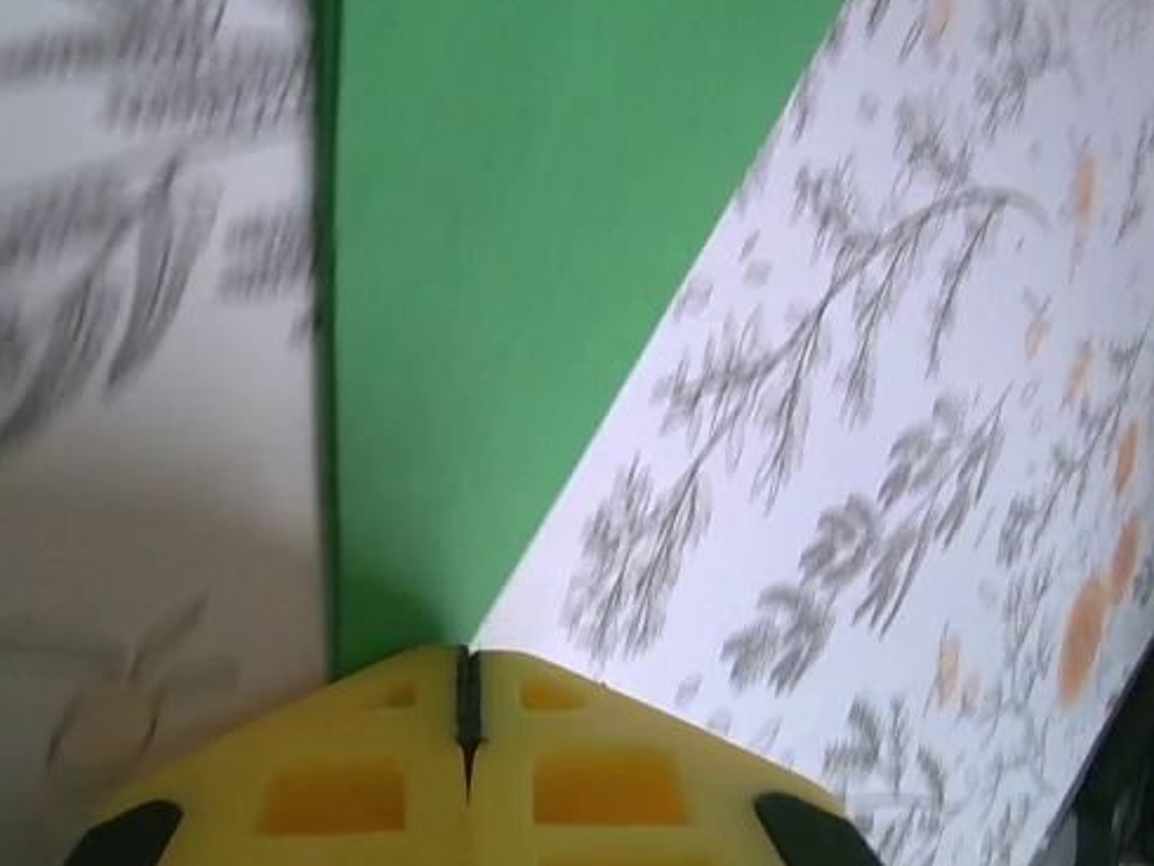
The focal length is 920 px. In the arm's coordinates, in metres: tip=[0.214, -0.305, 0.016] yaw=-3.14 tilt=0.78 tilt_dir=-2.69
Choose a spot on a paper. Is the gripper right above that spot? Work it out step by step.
Paper: at (559, 149)
Where the gripper would land: (445, 685)
Error right in the picture ~ 0.013 m
Error up in the picture ~ 0.055 m
Picture right, in the arm's axes = (cos(yaw), sin(yaw)) = (cos(-3.14), sin(-3.14)) = (-1.000, -0.002)
Picture up, in the arm's axes = (-sin(yaw), cos(yaw)) = (0.002, -1.000)
Move = error right * picture right + error up * picture up = 0.013 * (-1.000, -0.002) + 0.055 * (0.002, -1.000) = (-0.013, -0.055) m
Target = tip + move = (0.214, -0.305) + (-0.013, -0.055) = (0.201, -0.360) m
Length of the move = sqrt((-0.013)**2 + (-0.055)**2) = 0.057 m
Lined up (within 0.02 m)? 0.057 >= 0.02, so no
